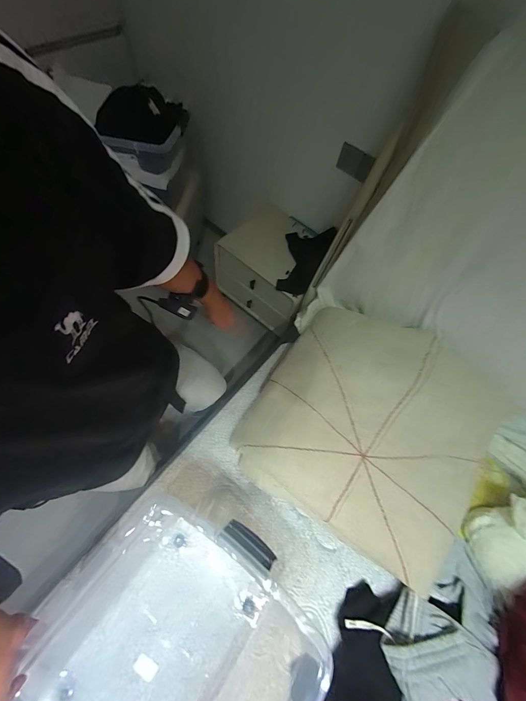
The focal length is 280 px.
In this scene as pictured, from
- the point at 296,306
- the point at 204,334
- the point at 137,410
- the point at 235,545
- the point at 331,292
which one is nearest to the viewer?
the point at 137,410

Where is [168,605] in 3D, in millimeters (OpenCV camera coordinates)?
(-236, 637, 708)

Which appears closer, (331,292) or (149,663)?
(149,663)

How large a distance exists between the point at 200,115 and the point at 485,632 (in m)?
1.963

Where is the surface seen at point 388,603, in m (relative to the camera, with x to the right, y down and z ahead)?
(0.333, 0.672, 0.756)

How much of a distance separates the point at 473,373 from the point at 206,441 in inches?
32.89

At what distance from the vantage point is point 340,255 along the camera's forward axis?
1.011 metres

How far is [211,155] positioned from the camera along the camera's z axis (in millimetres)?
1350

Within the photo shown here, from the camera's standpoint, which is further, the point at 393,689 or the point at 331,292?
the point at 331,292

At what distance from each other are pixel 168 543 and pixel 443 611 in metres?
0.739

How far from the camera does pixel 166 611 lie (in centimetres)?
70.4

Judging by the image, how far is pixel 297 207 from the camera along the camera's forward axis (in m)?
1.331

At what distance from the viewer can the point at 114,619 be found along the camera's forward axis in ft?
2.247

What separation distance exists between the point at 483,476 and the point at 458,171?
90.0 cm

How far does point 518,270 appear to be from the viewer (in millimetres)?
702

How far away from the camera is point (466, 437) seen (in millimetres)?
837

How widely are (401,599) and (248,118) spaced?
5.359ft

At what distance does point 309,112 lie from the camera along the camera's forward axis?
35.83 inches

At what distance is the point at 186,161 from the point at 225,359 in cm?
104.6

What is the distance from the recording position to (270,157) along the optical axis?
1.175 metres

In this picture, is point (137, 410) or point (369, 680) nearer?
point (137, 410)

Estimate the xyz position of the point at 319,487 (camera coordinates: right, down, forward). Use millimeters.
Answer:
(147, 355, 740)

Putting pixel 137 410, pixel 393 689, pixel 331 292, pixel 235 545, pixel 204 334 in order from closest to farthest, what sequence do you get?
pixel 137 410
pixel 235 545
pixel 393 689
pixel 331 292
pixel 204 334
